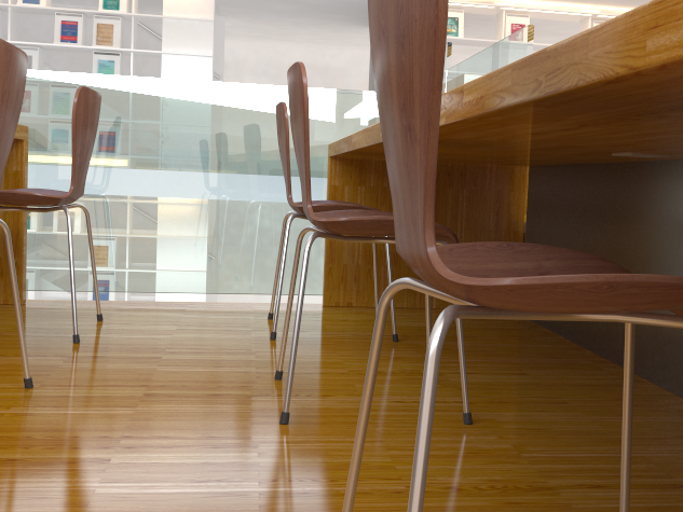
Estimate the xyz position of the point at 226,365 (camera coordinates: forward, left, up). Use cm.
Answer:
(239, 28, -27)

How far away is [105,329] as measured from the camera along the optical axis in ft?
9.49

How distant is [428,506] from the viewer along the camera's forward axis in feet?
4.56

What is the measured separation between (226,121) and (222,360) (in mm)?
1316

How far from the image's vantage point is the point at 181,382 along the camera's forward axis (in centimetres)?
219

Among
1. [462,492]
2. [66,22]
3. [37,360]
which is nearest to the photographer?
[462,492]

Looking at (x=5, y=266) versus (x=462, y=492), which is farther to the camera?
(x=5, y=266)

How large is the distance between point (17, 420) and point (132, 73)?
776 cm

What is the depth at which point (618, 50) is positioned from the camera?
0.73 m

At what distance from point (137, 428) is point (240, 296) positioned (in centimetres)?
1183

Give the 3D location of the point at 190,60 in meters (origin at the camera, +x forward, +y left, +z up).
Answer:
(9.19, 1.42, 1.84)

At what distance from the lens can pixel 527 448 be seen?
1707 millimetres

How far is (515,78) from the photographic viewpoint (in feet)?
3.37

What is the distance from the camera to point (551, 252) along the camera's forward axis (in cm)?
111

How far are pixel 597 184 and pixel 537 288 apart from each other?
2.13m

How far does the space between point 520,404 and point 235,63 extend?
11.8 metres

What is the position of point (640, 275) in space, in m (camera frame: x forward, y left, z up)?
(0.74, -0.23, -0.02)

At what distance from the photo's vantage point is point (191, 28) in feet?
30.1

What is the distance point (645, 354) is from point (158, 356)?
125 centimetres

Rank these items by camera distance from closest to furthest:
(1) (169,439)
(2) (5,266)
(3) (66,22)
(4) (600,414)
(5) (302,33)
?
(1) (169,439)
(4) (600,414)
(2) (5,266)
(3) (66,22)
(5) (302,33)

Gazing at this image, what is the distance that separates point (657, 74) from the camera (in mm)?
706

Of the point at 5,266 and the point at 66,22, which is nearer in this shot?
the point at 5,266

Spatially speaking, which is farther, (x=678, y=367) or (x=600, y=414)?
(x=678, y=367)
